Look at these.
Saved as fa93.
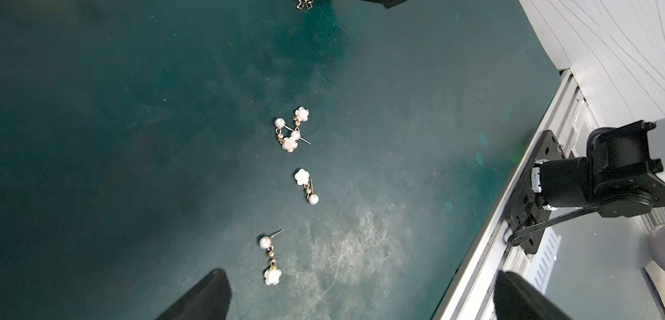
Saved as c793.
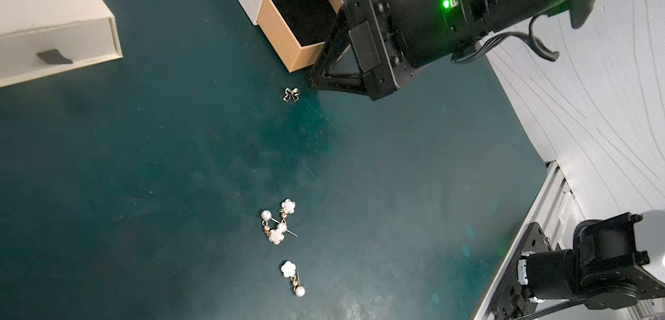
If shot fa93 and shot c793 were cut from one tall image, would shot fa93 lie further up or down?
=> down
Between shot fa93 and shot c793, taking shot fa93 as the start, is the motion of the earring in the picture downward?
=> yes
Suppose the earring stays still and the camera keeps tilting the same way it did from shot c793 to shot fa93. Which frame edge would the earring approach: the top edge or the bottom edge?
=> the top edge
